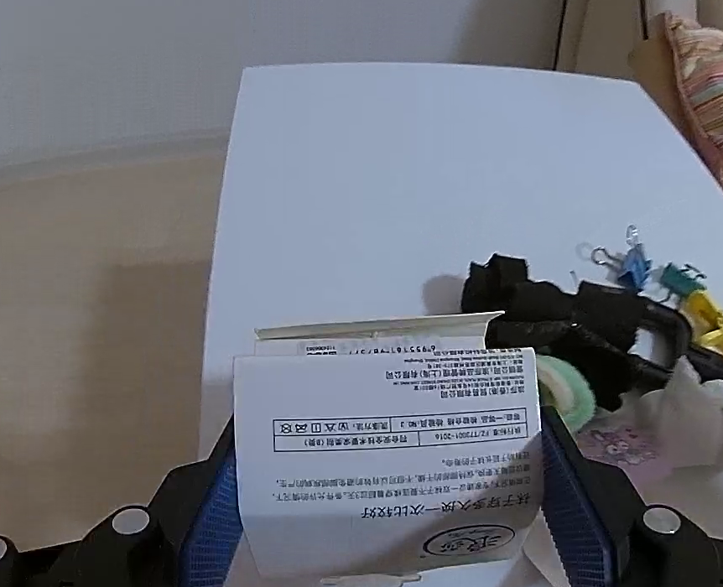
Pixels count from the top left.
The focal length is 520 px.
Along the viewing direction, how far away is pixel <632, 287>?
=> 0.245 metres
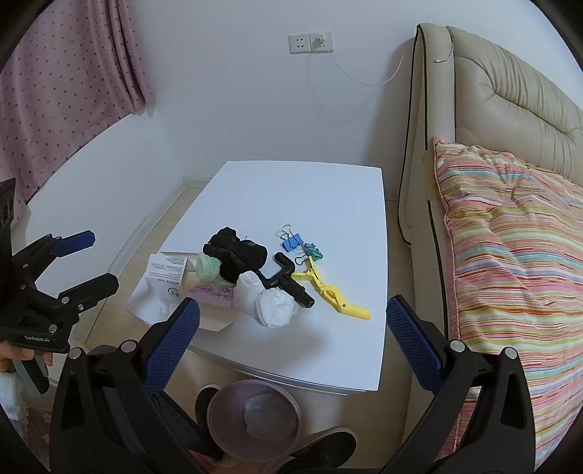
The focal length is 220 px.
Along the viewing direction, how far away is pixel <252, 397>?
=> 0.509 metres
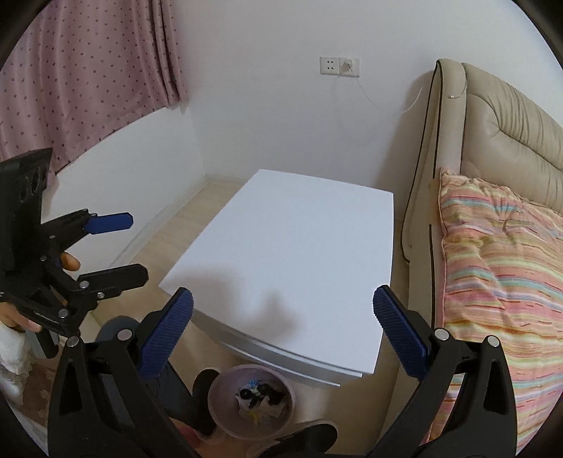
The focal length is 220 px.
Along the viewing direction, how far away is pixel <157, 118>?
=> 0.954 metres
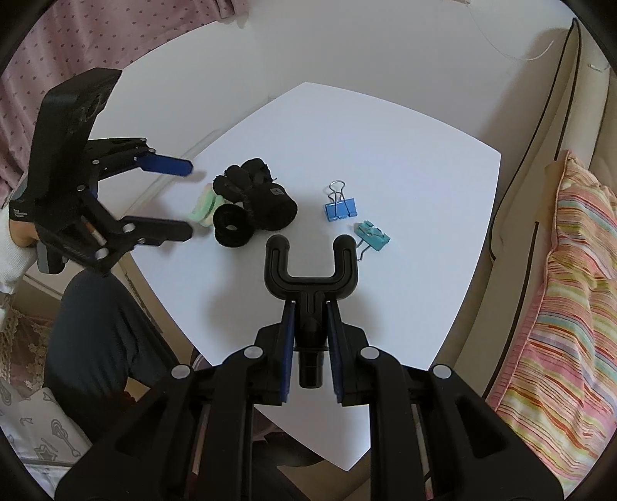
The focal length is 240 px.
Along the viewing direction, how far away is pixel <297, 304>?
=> 0.120 metres
